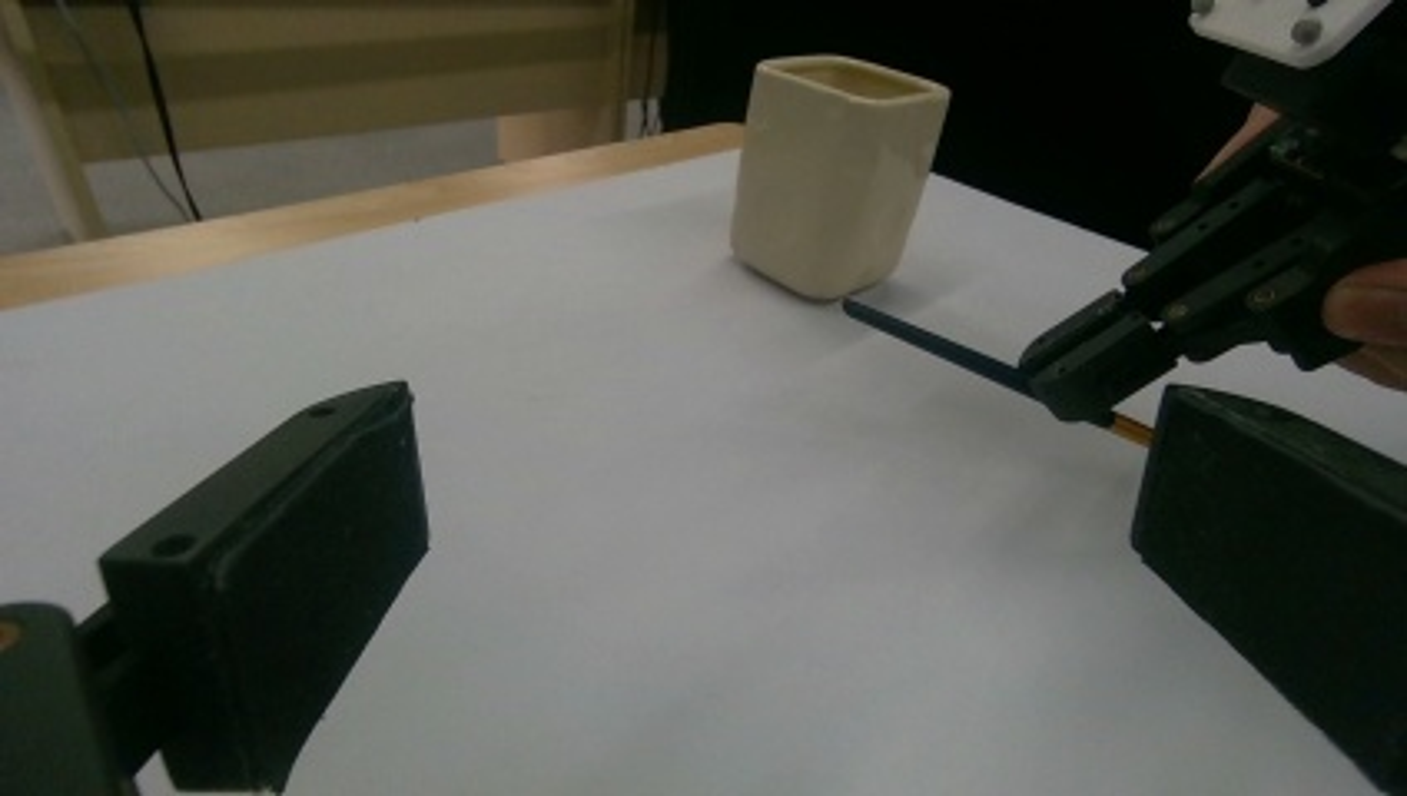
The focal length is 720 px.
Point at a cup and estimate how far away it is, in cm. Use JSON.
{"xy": [841, 177], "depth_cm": 34.7}
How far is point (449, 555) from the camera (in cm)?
22.9
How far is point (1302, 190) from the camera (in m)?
0.21
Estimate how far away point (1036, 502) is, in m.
0.28
